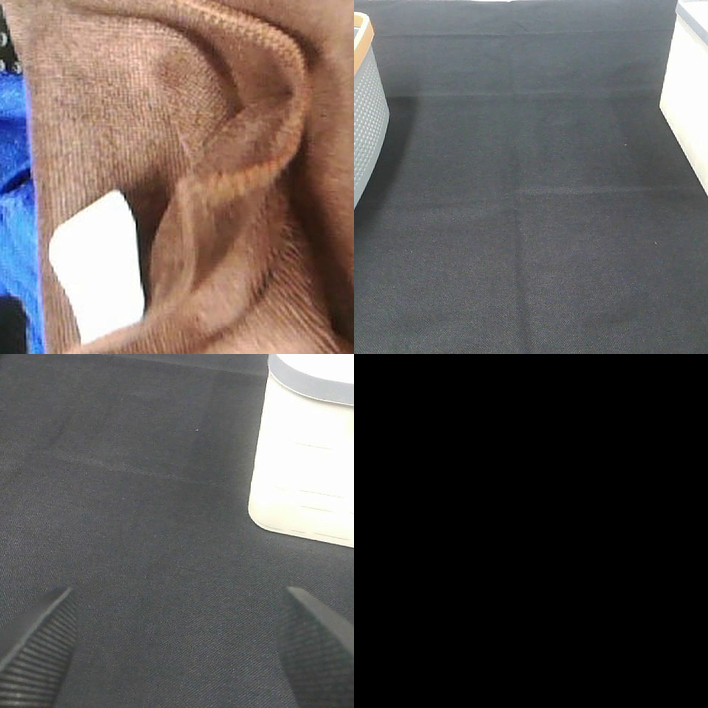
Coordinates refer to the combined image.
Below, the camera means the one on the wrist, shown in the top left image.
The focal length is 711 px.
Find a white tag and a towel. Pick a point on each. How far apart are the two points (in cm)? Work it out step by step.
White tag: at (96, 264), depth ≈ 18.3 cm
Towel: at (237, 131), depth ≈ 18.8 cm
Offset across the image ≈ 5.0 cm
Depth offset = 18.8 - 18.3 = 0.5 cm
Straight-line distance = √(offset across the image² + depth offset²) = √(5.0² + 0.5²) = 5.0 cm
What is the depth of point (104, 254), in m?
0.182
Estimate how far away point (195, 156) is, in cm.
19.4
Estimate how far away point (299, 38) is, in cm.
20.7
